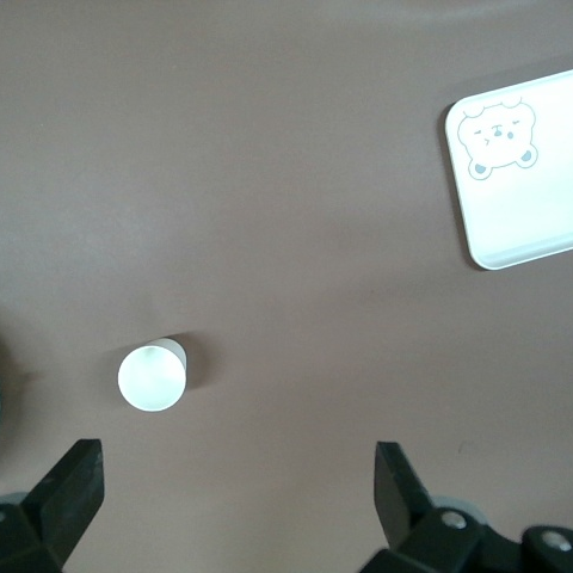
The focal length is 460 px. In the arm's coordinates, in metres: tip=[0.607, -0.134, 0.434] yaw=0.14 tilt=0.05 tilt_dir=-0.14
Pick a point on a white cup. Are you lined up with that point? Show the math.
White cup: pixel (153, 370)
Going straight down, the gripper lands at: (244, 305)
Error right in the picture ≈ -0.103 m
Error up in the picture ≈ -0.059 m
Picture right, in the arm's axes = (cos(yaw), sin(yaw)) = (cos(0.14), sin(0.14)) = (0.990, 0.140)
Picture up, in the arm's axes = (-sin(yaw), cos(yaw)) = (-0.140, 0.990)
Move = error right · picture right + error up · picture up = -0.103 · (0.990, 0.140) + (-0.059) · (-0.140, 0.990) = (-0.094, -0.073) m
New position = tip + move = (0.607, -0.134) + (-0.094, -0.073) = (0.513, -0.207) m
Distance to move = √((-0.094)² + (-0.073)²) = 0.119 m
Lined up (within 0.02 m)? 0.119 ≥ 0.02, so no
